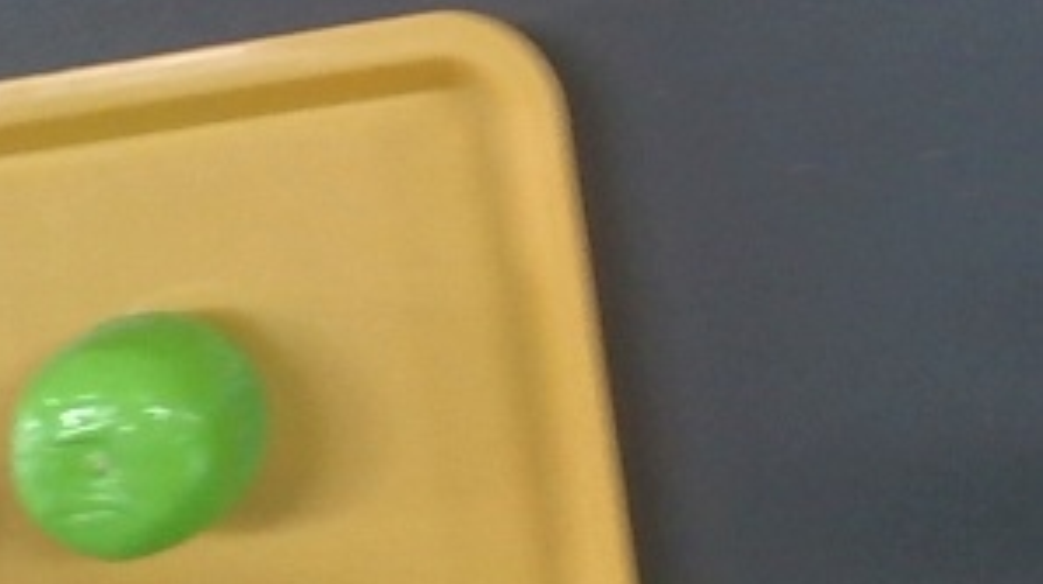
| the apple seen at (141,438) distance from viewpoint | 40cm. |
| width of the apple seen at (141,438) | 8cm. |
